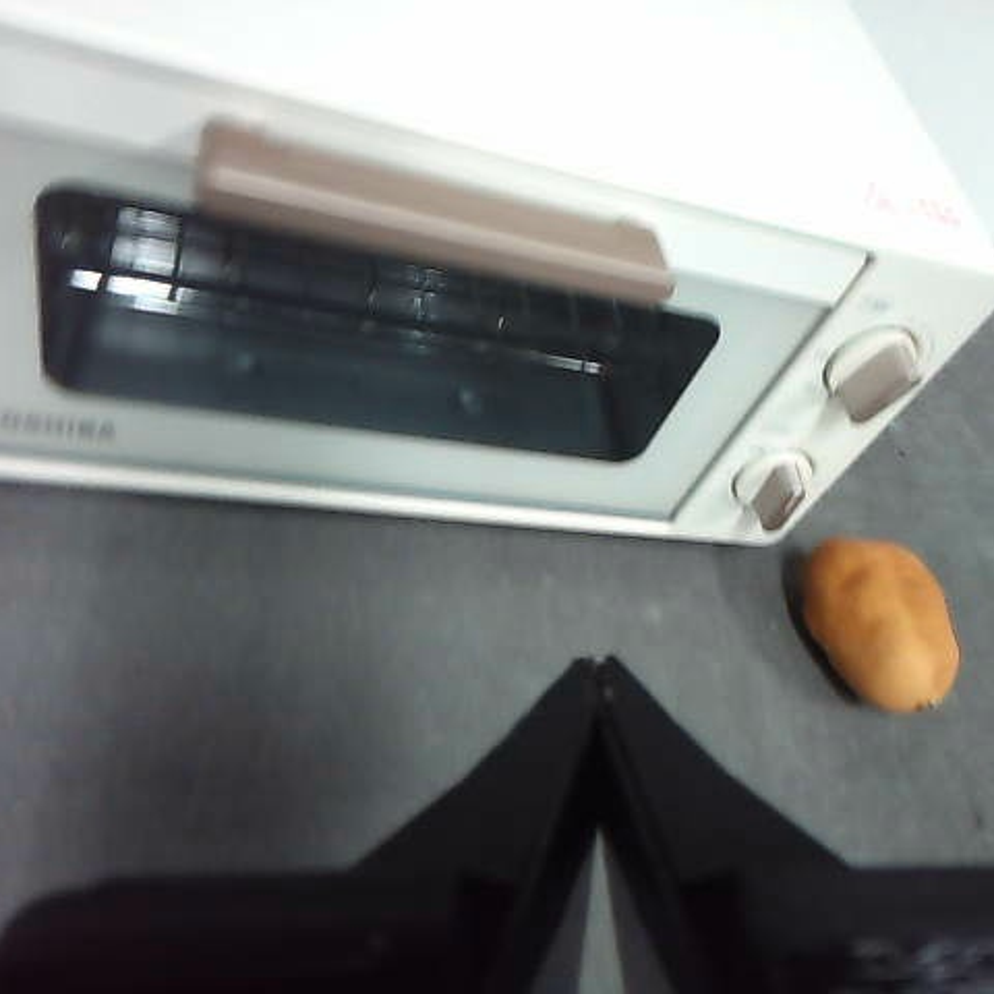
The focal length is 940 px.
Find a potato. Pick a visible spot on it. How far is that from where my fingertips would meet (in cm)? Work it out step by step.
Where the fingertips would meet: pixel (603, 724), depth ≈ 12.3 cm
Potato: pixel (872, 601), depth ≈ 44.9 cm
Forward = object depth - fingertip depth = 44.9 - 12.3 = 32.6 cm
Right of the fingertips ≈ 13.1 cm
Down from the fingertips ≈ 2.0 cm
Straight-line distance = √(forward² + right² + down²) = √(32.6² + 13.1² + 2.0²) = 35.2 cm
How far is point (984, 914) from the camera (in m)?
0.053
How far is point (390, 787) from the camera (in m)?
0.356
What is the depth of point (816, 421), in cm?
39.8
